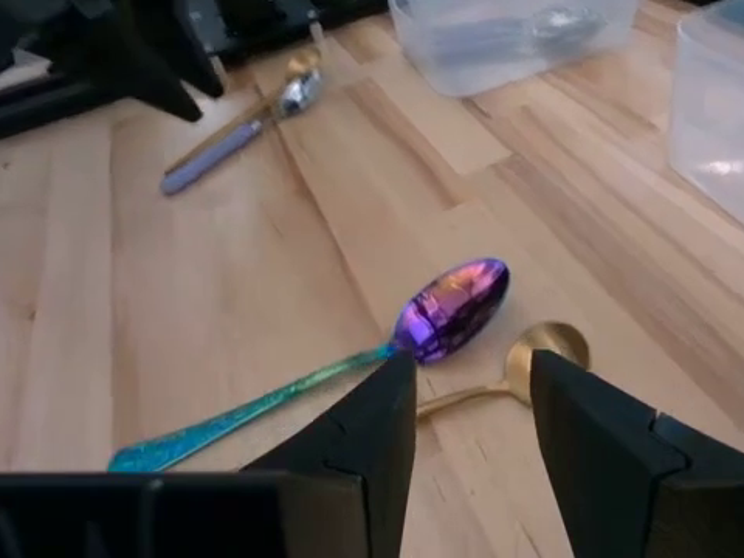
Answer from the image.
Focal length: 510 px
(1) In a 180-degree rotated copy of this photo, is the gripper to the right of the gold spoon located at [552, 335]?
Solution: yes
(2) After turning the image a quarter turn counterclockwise, would the silver spoon located at [301, 92] sit above or below the purple spoon located at [448, 310]?
Solution: below
(3) In pixel coordinates with the origin at the top-left and y increasing downward, which has the larger y value: the gold spoon located at [552, 335] or the silver spoon located at [301, 92]?
Solution: the gold spoon
(4) Which side of the silver spoon located at [301, 92], left or right, should a spoon go if it must sit between the silver spoon located at [301, 92] and the purple spoon located at [448, 310] in the picture?
Solution: right
(5) Which way should the gold spoon located at [552, 335] be pushed to move it toward the nearest side edge of the photo, right or left?
Solution: right
